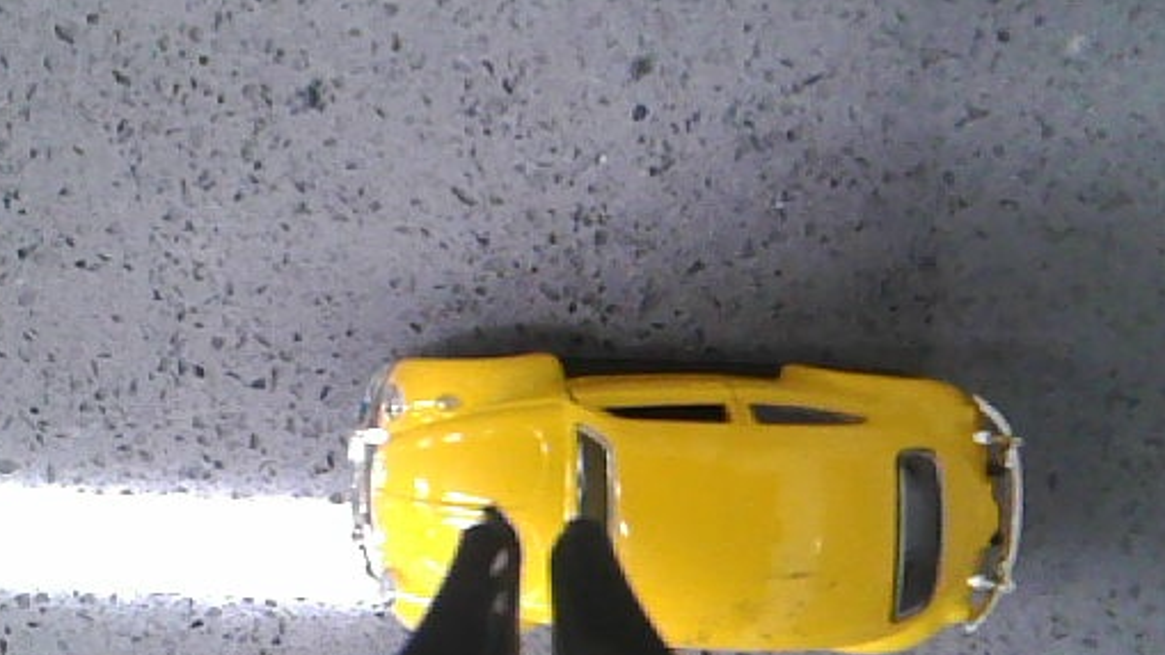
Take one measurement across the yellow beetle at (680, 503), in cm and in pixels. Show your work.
Physical span ~ 11.3 cm
Endpoints: (355, 487), (1018, 521)
Span in the image = sqrt((1018 - 355)**2 + (521 - 487)**2) = 664 px
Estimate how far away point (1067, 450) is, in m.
0.204
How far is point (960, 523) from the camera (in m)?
0.180
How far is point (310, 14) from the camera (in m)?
0.205
